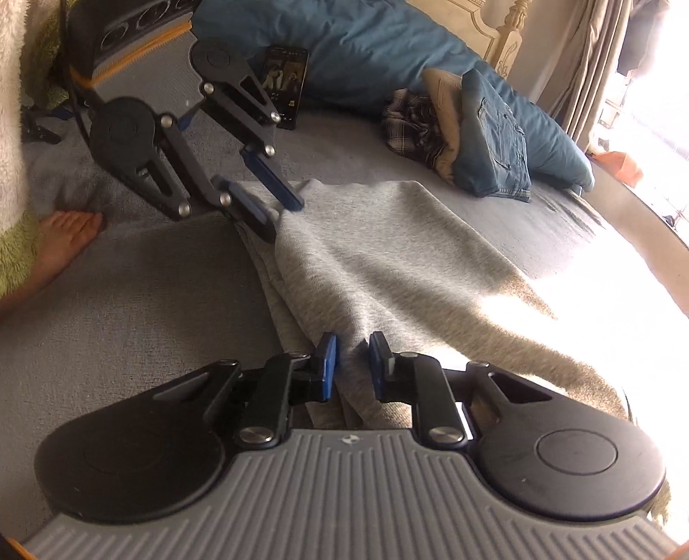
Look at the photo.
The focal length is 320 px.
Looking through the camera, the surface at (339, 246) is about 224 mm away.
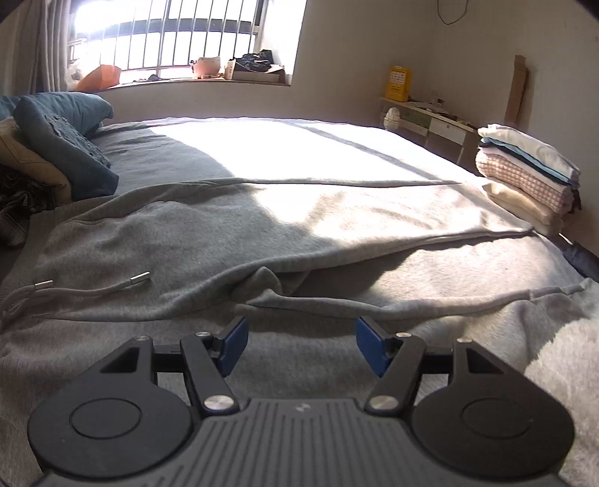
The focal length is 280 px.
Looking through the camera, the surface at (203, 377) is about 72 mm away.
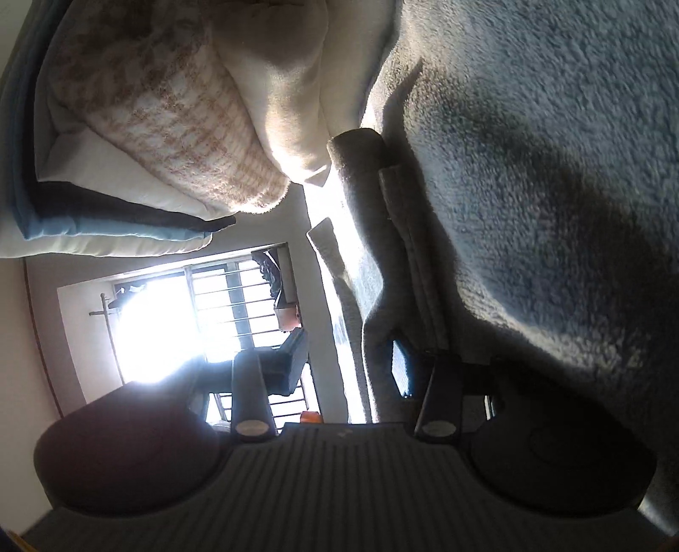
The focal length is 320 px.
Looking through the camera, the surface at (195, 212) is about 213 mm away.
